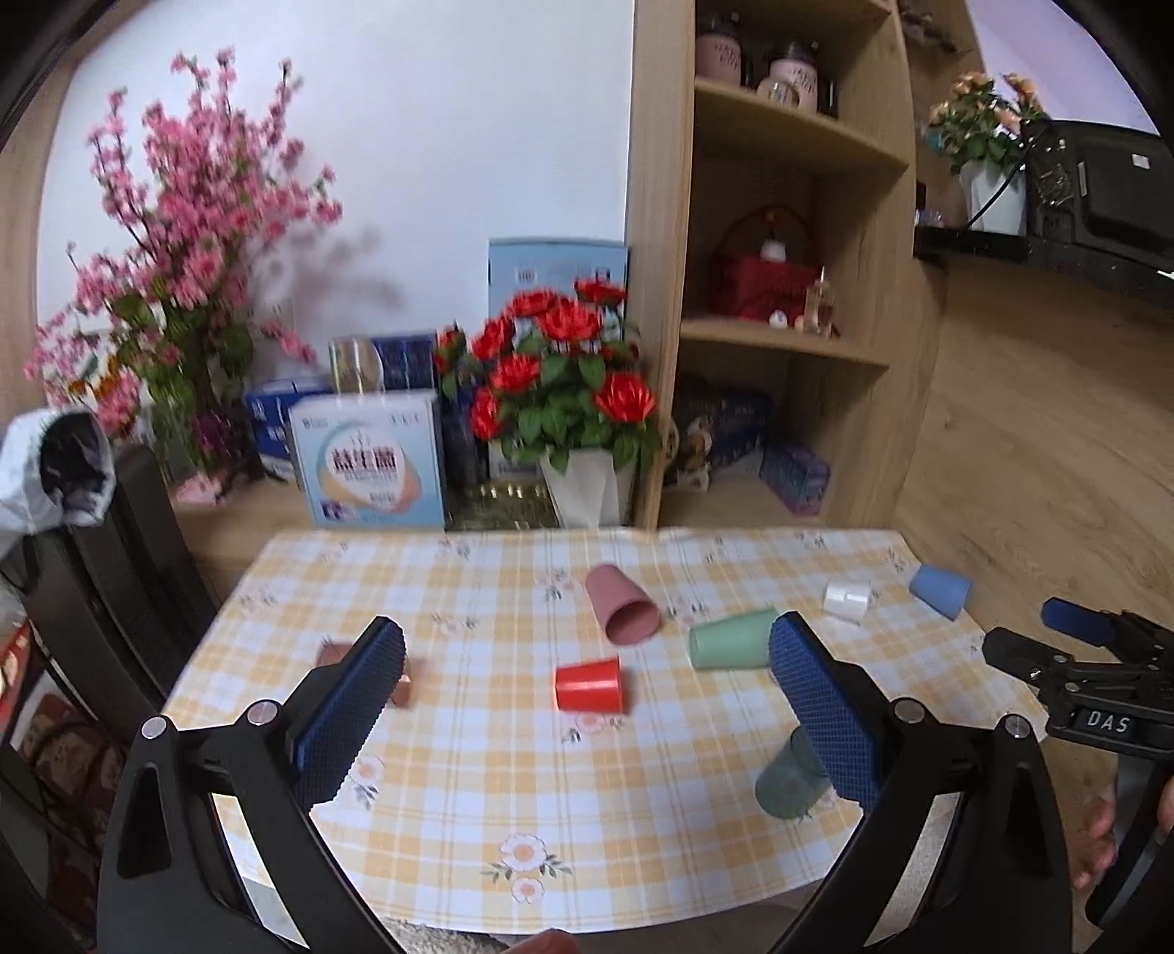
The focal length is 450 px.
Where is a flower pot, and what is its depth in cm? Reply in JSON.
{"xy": [588, 494], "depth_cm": 71.7}
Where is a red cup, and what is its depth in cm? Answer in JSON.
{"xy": [585, 687], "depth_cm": 42.0}
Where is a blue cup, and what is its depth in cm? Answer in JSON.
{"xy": [939, 588], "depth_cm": 56.0}
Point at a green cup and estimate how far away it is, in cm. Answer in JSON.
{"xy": [735, 641], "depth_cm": 47.6}
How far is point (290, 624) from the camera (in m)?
0.507
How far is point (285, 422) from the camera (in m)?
0.870
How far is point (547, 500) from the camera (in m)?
0.909
